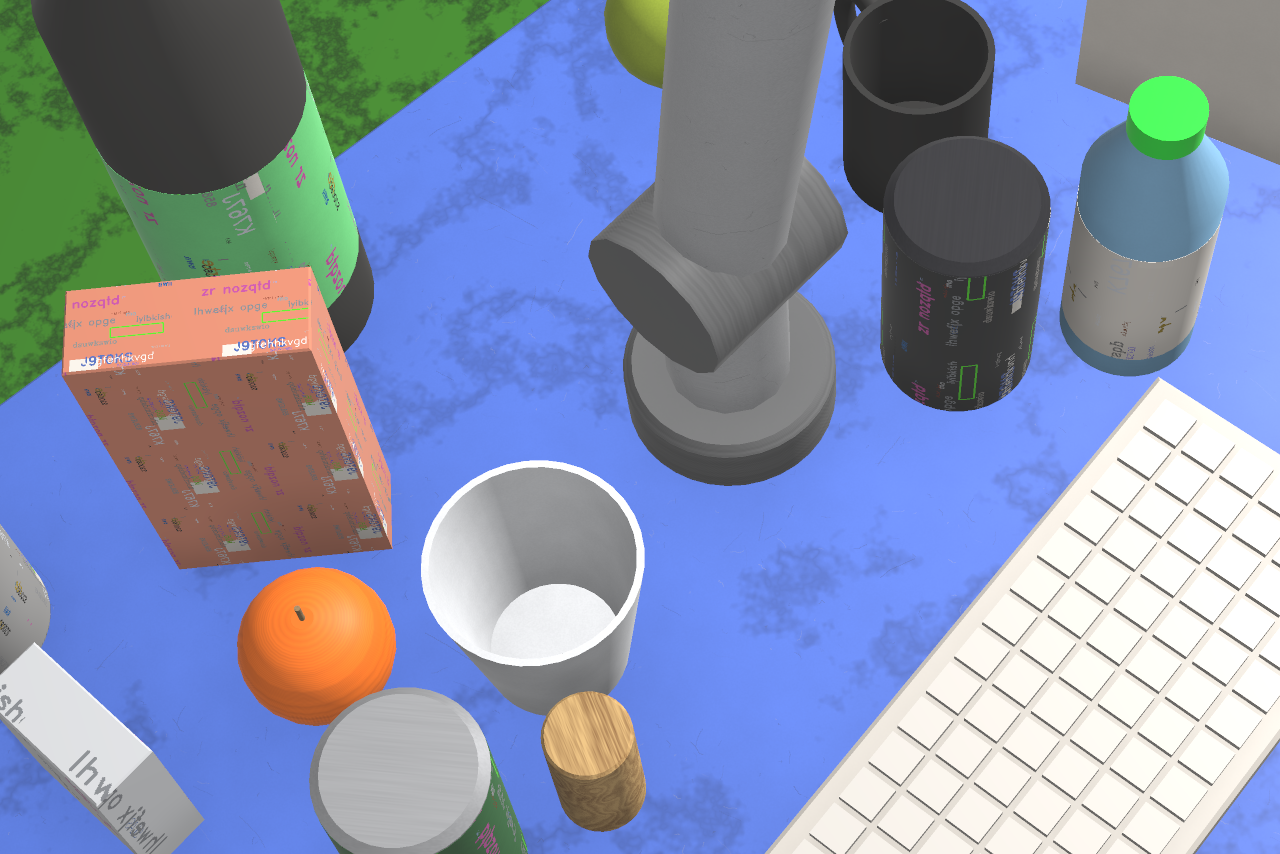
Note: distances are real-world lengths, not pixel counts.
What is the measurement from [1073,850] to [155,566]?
0.406 m

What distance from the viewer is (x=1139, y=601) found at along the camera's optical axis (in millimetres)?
983

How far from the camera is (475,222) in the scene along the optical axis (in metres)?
1.112

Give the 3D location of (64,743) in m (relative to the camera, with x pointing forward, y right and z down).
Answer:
(0.919, -0.219, 0.120)

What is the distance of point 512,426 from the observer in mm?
1062

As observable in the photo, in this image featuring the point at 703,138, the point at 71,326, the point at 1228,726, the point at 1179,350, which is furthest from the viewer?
the point at 1179,350

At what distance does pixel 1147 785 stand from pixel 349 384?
13.90 inches

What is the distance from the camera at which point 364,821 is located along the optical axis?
33.68 inches

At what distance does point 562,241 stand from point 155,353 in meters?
0.266

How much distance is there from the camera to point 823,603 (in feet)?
3.320

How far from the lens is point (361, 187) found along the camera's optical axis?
3.693 feet

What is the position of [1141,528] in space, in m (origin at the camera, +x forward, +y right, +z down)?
(1.001, 0.208, 0.042)

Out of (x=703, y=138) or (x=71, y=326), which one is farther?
(x=71, y=326)

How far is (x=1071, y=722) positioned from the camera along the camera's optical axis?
962 millimetres

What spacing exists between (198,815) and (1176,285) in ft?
1.486

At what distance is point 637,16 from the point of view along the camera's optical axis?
1.091 m

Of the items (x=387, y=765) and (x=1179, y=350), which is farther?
(x=1179, y=350)

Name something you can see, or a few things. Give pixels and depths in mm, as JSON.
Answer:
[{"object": "bottle", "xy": [1144, 232], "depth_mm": 949}]
